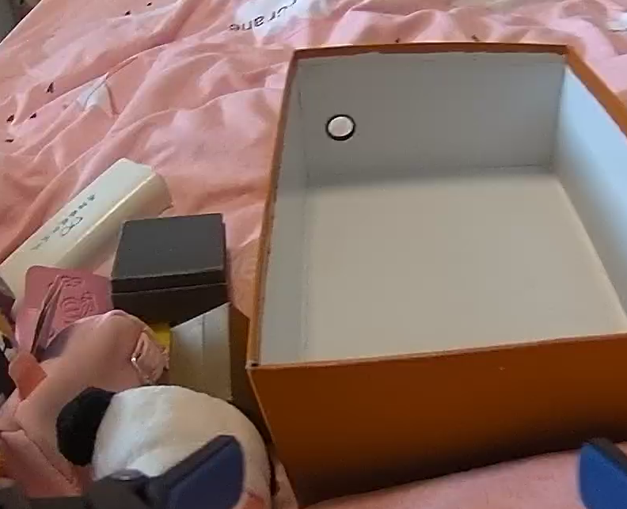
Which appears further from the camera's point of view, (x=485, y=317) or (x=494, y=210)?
(x=494, y=210)

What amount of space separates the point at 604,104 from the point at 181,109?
393 mm

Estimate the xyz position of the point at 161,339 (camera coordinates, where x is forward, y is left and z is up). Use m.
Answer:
(0.348, 0.092, -0.049)

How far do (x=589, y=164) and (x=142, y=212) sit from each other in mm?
332

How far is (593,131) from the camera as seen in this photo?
375mm

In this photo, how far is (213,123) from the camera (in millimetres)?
512

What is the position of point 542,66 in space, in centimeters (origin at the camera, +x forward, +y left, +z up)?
(42.0, -17.2, 15.0)

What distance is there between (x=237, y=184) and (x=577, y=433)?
32.6 cm

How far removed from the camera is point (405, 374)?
0.667 feet

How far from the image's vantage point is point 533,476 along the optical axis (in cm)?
20.5

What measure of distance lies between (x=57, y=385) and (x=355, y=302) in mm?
198

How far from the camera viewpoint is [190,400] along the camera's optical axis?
23.6 cm

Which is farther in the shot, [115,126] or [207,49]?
[207,49]

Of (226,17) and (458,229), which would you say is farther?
(226,17)

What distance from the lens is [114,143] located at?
0.501 m

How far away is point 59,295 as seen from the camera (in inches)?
13.85

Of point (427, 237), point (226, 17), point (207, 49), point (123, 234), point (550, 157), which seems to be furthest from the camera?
point (226, 17)

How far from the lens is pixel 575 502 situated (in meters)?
0.182

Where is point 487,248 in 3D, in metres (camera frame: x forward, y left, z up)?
(0.410, -0.123, 0.005)

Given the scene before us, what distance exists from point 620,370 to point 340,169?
0.323 metres

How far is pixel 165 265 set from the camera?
1.164ft

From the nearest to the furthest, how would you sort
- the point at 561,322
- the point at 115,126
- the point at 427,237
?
the point at 561,322 → the point at 427,237 → the point at 115,126

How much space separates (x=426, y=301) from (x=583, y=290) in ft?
0.353
